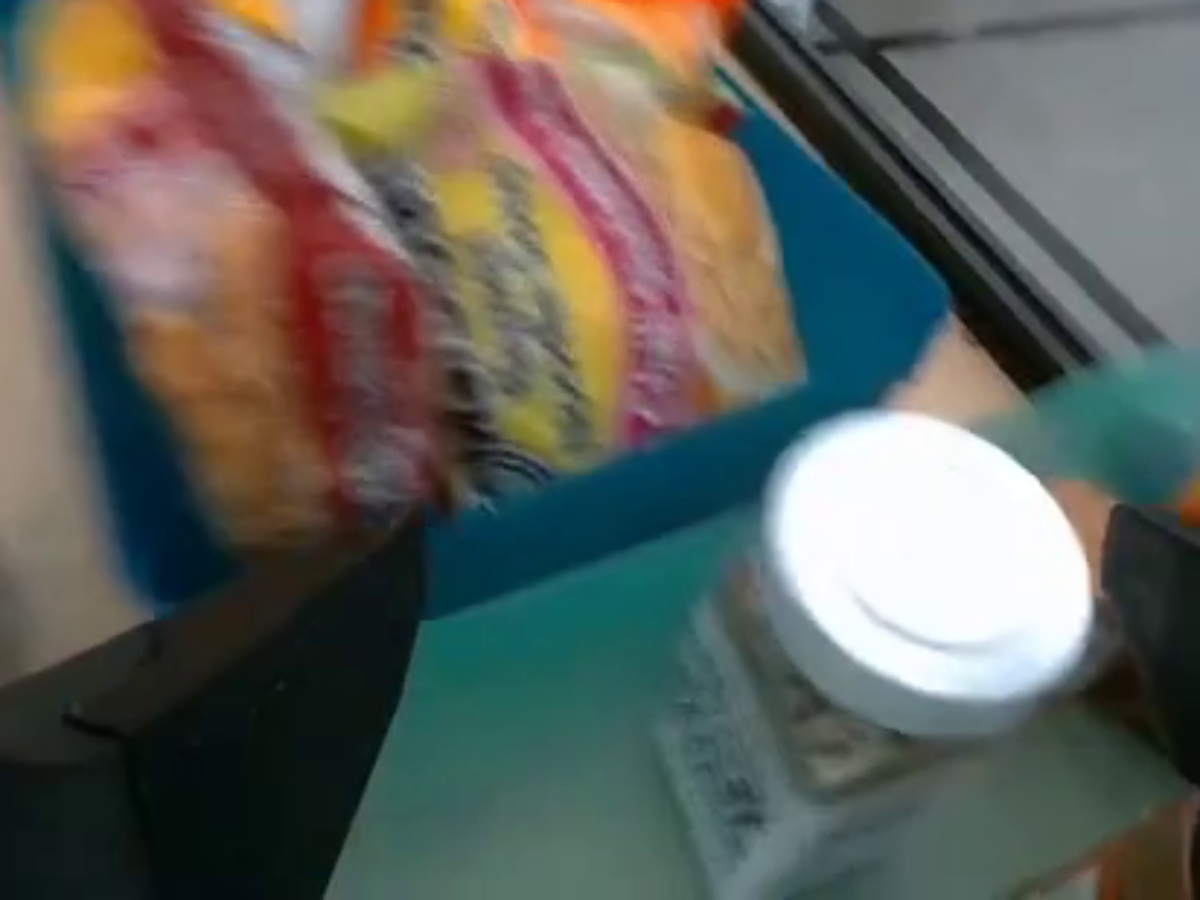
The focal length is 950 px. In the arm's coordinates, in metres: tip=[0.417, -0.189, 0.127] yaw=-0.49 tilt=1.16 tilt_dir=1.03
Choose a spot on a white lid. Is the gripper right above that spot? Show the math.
White lid: pixel (927, 569)
Going straight down, the gripper lands at: (698, 749)
Gap right in the picture ≈ 0.025 m
Gap up in the picture ≈ 0.006 m
Picture right, in the arm's axes = (cos(yaw), sin(yaw)) = (cos(-0.49), sin(-0.49)) = (0.882, -0.471)
Picture up, in the arm's axes = (-sin(yaw), cos(yaw)) = (0.471, 0.882)
Move = gap right × picture right + gap up × picture up = 0.025 × (0.882, -0.471) + 0.006 × (0.471, 0.882) = (0.025, -0.006) m
Target = tip + move = (0.417, -0.189) + (0.025, -0.006) = (0.442, -0.195) m
Distance to move = √(0.025² + (-0.006)²) = 0.026 m
Lined up (within 0.02 m)? 0.026 ≥ 0.02, so no
